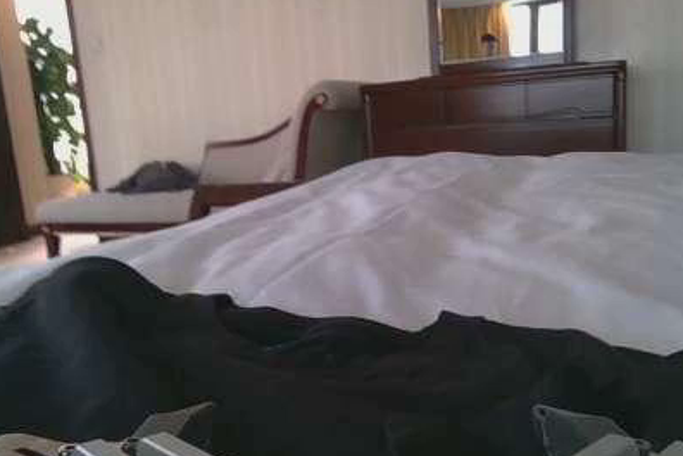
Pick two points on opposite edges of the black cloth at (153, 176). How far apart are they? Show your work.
Physical size ≈ 43.1 cm
Opposite edges: (124, 178), (194, 174)
Apparent size = √((194 - 124)² + (178 - 174)²) = 70 px
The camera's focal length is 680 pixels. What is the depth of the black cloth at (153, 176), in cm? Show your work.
Depth = focal length × physical size / apparent size = 680 × 43.1 / 70 = 418.7 cm
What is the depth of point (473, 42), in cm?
339.0
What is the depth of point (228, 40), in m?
3.94
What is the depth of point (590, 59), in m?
3.22
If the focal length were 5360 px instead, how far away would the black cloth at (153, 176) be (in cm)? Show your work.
Depth = focal length × physical size / apparent size = 5360 × 43.1 / 70 = 3300.2 cm
